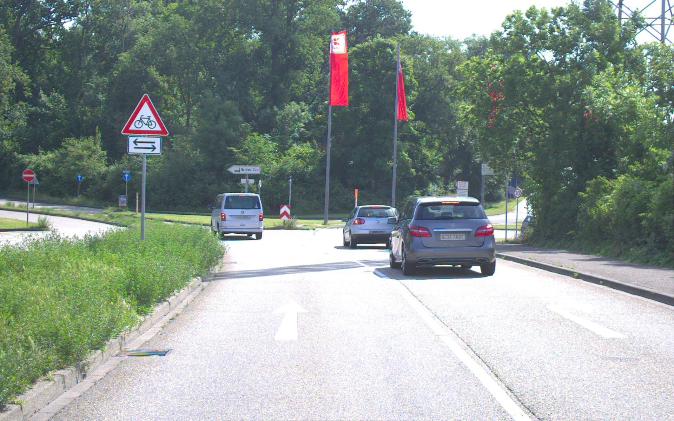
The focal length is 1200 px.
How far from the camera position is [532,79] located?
133 ft

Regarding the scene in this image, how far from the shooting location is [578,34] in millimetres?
40034

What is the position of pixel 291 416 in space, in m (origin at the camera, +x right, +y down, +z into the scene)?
(-0.32, 1.53, 8.80)

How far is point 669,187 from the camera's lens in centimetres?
3057

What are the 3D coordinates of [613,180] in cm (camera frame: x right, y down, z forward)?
(854, -79, 3690)

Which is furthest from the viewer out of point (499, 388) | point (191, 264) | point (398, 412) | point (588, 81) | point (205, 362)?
point (588, 81)

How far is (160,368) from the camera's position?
11407mm

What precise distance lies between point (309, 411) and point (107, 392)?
80.9 inches

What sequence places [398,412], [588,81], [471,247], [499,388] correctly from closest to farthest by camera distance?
1. [398,412]
2. [499,388]
3. [471,247]
4. [588,81]

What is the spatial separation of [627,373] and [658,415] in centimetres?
200

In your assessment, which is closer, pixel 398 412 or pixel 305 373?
pixel 398 412

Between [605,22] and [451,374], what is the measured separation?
31.6 m

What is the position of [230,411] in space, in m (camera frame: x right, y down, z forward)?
(-0.80, 1.56, 9.21)

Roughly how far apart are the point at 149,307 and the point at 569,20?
101 ft

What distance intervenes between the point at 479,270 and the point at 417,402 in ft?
41.9

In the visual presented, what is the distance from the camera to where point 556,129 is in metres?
41.1

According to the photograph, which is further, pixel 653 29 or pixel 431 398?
pixel 653 29

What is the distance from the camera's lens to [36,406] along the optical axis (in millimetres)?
8483

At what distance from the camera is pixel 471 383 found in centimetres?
1038

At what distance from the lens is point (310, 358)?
12022 mm

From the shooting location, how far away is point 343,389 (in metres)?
10.1

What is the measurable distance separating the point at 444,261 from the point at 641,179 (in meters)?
10.7

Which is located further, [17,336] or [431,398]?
[17,336]
